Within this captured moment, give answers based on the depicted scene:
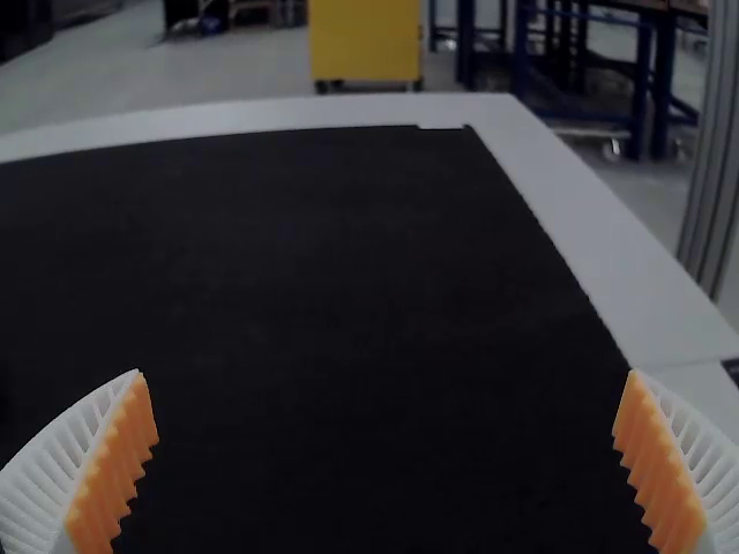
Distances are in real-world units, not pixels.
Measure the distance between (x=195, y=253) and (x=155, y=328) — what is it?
12.2 centimetres

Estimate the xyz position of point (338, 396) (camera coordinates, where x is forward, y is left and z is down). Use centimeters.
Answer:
(40.2, 2.5, 6.8)

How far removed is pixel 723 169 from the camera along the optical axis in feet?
2.961

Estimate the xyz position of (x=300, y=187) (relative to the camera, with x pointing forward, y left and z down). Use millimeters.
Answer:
(702, 86, -115)

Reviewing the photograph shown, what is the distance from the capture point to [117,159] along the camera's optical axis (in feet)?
2.696

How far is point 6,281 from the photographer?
52.8cm

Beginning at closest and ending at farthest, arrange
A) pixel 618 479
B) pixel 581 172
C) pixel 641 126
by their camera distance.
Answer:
1. pixel 618 479
2. pixel 581 172
3. pixel 641 126

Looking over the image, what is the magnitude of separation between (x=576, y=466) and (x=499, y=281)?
0.214 meters

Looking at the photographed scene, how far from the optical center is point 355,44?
13.684 ft

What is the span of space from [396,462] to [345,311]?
163 mm

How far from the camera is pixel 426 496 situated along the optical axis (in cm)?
32.8

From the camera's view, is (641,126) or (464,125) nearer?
(464,125)

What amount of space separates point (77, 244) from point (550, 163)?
1.971 ft

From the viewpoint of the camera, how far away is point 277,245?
1.909ft

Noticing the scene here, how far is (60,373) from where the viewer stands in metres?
0.411

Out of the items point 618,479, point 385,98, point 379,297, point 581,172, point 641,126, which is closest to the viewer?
point 618,479

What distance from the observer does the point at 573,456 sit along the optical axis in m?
0.351

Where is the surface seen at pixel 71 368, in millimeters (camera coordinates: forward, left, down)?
(416, 226, 58)

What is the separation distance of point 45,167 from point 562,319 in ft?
2.474

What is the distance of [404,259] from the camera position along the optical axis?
0.558m

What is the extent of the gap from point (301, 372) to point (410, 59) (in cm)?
411.4

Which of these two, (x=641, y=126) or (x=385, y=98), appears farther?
(x=641, y=126)
